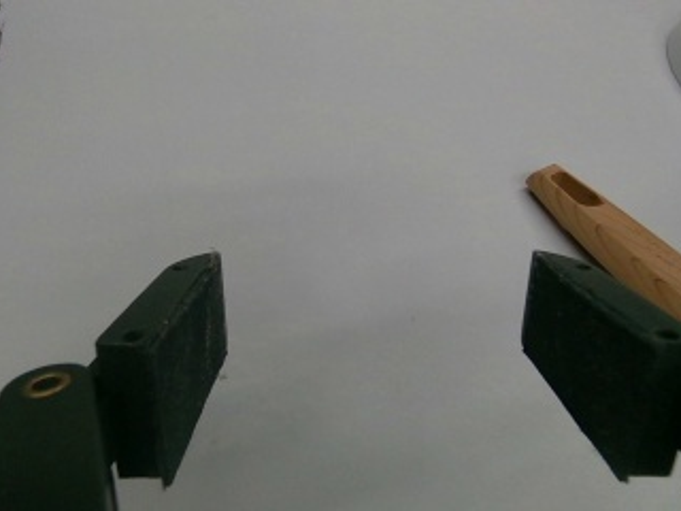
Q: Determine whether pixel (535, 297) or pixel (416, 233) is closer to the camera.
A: pixel (535, 297)
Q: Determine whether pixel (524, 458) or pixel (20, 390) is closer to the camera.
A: pixel (20, 390)
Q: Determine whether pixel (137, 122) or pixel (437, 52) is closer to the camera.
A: pixel (137, 122)
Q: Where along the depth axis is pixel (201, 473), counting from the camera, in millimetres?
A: 122
